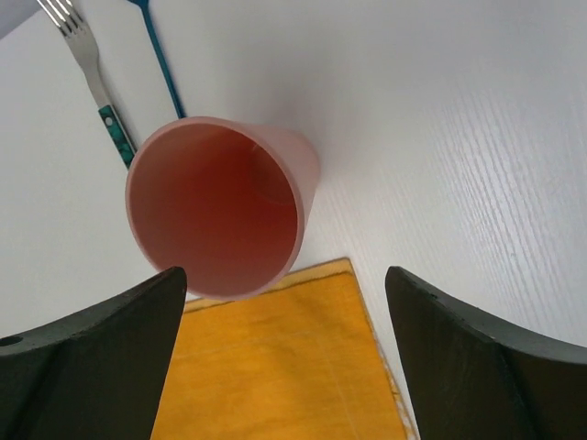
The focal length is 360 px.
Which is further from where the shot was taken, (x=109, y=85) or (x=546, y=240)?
(x=109, y=85)

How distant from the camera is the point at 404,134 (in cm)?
25.3

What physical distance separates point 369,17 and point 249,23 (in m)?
0.083

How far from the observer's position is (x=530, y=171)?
241 mm

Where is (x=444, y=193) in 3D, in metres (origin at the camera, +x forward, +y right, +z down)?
(0.258, 0.109, -0.021)

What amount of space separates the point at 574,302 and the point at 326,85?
0.784ft

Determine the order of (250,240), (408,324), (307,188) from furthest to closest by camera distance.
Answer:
1. (250,240)
2. (307,188)
3. (408,324)

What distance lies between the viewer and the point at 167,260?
0.593ft

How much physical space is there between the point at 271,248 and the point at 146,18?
202 millimetres

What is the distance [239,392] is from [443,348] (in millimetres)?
309

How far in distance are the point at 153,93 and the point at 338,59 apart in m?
0.148

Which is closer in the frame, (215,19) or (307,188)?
(307,188)

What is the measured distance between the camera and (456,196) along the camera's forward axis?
257mm

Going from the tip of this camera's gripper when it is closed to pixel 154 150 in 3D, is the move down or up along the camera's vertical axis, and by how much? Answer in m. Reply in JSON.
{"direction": "up", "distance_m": 0.054}

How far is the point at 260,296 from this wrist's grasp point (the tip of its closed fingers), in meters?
0.176

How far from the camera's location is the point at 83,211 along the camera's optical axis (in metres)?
0.335

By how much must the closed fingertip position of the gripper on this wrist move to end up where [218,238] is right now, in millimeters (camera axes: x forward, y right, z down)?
(66, -41, -11)

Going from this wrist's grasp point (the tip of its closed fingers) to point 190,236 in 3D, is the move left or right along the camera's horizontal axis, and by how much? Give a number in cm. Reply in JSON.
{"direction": "left", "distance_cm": 5.4}

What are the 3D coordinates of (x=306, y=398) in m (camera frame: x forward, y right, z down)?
(0.339, 0.013, 0.166)

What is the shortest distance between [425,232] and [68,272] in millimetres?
343

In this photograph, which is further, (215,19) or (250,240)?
(215,19)

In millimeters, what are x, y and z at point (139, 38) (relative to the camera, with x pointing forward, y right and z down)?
(274, -119, -143)

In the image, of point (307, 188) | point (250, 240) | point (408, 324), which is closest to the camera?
point (408, 324)

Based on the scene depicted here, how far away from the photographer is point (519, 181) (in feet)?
0.803

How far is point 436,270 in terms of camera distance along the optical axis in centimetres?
27.6

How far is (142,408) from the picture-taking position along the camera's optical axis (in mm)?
105

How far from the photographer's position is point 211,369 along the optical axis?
1.168 ft
